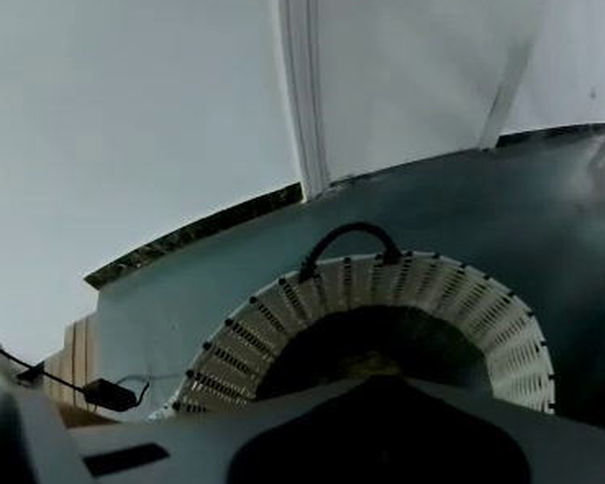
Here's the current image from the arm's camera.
Operator: How far away does the spot at pixel (x=399, y=135) sit from the point where this was shot? Answer in a sentence.
Robot: Measured from the camera, the spot at pixel (x=399, y=135) is 0.917m away.
Operator: what depth is the basket at (x=504, y=324) at
Answer in a sentence.
Robot: The range from the camera to the basket at (x=504, y=324) is 0.263m.
Operator: From where this photo was taken, how far away is the spot at pixel (x=194, y=345)? Answer in a sentence.
Robot: From where the picture was taken, the spot at pixel (x=194, y=345) is about 0.732m away.
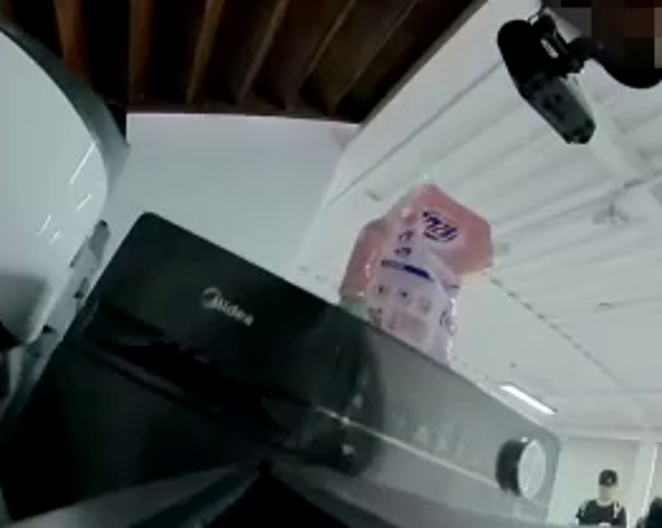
Operator: How far away does the machine at (x=271, y=372) sit from the point where this was shot? Answer in a sentence.
Robot: Measured from the camera, the machine at (x=271, y=372) is 0.293m away.
Operator: what depth is the spot at pixel (x=203, y=423) at
Answer in a sentence.
Robot: The range from the camera to the spot at pixel (x=203, y=423) is 0.260m.
Operator: From where this photo was taken, how far away is the spot at pixel (x=377, y=56)? Answer in a sentence.
Robot: From where the picture was taken, the spot at pixel (x=377, y=56) is about 1.884m away.
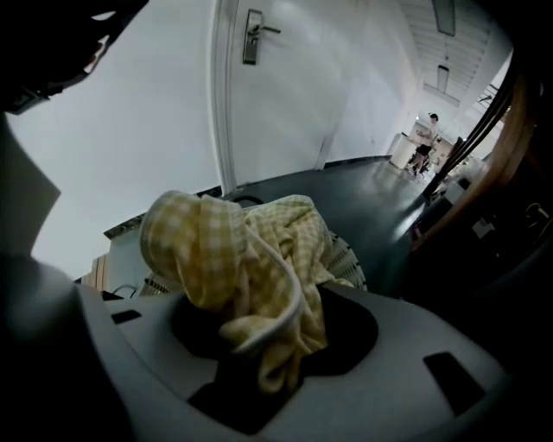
Operator: How far away does the spot at pixel (x=300, y=180) sit from the point where this was shot? Answer in a sentence.
Robot: Measured from the camera, the spot at pixel (x=300, y=180) is 1.144m away.
Operator: what depth is the spot at pixel (x=338, y=141) at
Answer in a sentence.
Robot: The range from the camera to the spot at pixel (x=338, y=141) is 1.201m.
Operator: From where this photo was taken, how far away is the spot at pixel (x=265, y=107)? Answer in a sentence.
Robot: From where the picture was taken, the spot at pixel (x=265, y=107) is about 0.645m away.
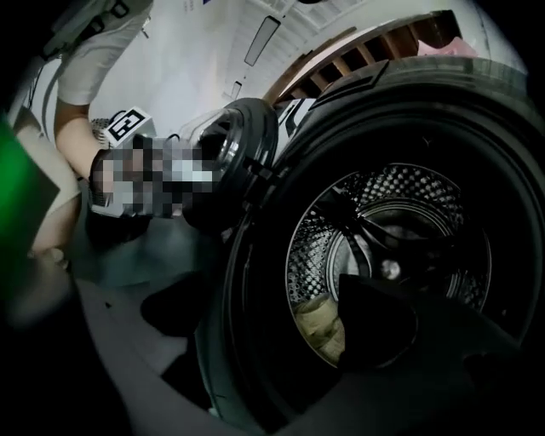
Operator: How far away does the spot at pixel (x=251, y=208) sit from the point where this was shot? Answer in a sentence.
Robot: Measured from the camera, the spot at pixel (x=251, y=208) is 0.275m away.
Operator: what depth is the spot at pixel (x=300, y=153) at
Answer in a sentence.
Robot: The range from the camera to the spot at pixel (x=300, y=153) is 0.230m.
Operator: From where this photo was taken, how far away is the spot at pixel (x=224, y=148)? Answer in a sentence.
Robot: From where the picture was taken, the spot at pixel (x=224, y=148) is about 0.276m away.
